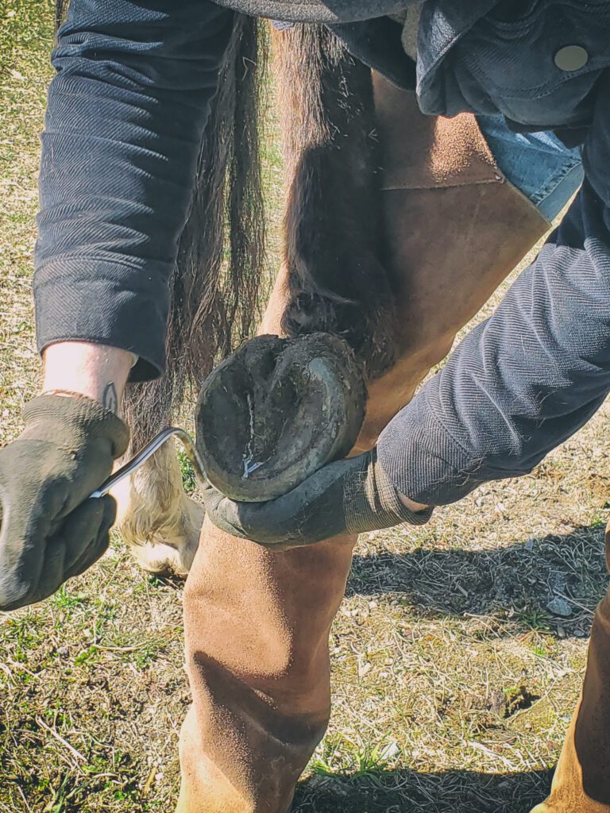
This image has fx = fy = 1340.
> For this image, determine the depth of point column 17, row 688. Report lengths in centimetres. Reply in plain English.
Point column 17, row 688 sits about 141.0 cm away.
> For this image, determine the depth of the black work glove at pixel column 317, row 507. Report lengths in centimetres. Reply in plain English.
The black work glove at pixel column 317, row 507 sits about 109.7 cm away.
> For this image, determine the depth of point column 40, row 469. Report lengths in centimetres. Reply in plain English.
Point column 40, row 469 sits about 100.2 cm away.
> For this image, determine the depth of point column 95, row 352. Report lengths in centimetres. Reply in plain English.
Point column 95, row 352 sits about 106.1 cm away.
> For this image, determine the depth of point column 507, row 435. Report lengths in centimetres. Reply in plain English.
Point column 507, row 435 sits about 101.9 cm away.
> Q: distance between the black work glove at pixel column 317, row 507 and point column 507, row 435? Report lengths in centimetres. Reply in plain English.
Close to 17.6 cm.
